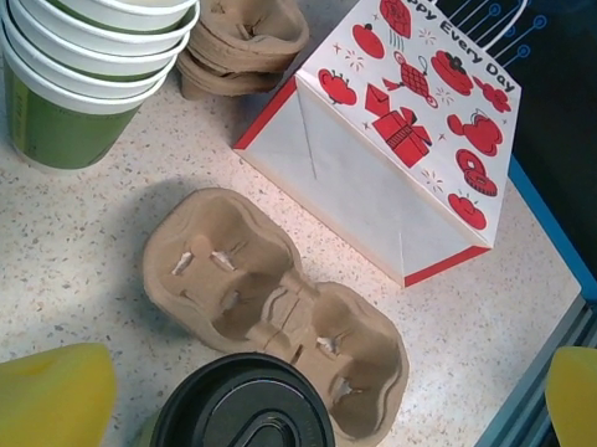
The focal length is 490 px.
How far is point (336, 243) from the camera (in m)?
0.446
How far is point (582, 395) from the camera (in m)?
0.081
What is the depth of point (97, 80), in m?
0.239
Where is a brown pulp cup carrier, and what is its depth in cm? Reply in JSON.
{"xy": [221, 267], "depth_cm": 36.8}
